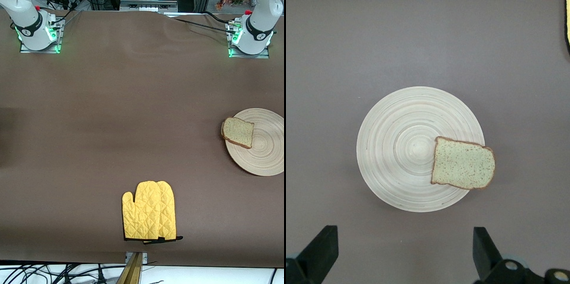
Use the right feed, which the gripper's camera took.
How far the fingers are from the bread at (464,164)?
15 inches in a straight line.
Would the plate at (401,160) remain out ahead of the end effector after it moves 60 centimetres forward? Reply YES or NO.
NO
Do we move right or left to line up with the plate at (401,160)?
Left, judging by the image.
